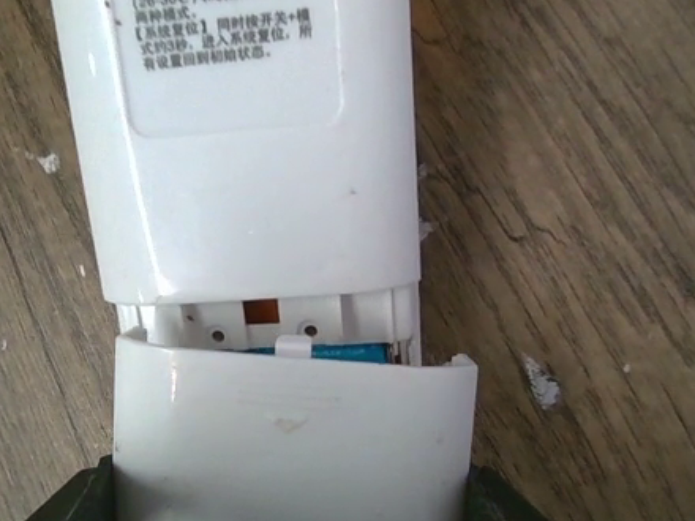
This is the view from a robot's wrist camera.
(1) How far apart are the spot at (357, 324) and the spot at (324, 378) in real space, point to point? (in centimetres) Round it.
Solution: 1 cm
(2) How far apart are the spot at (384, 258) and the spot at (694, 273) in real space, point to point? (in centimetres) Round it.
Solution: 7 cm
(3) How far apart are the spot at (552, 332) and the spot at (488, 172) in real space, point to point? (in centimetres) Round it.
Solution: 3 cm
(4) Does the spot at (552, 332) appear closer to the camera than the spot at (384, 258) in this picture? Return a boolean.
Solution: False
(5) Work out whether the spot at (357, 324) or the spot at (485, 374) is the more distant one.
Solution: The spot at (485, 374)
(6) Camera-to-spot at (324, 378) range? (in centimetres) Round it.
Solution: 8 cm
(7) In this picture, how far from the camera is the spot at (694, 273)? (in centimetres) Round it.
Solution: 12 cm
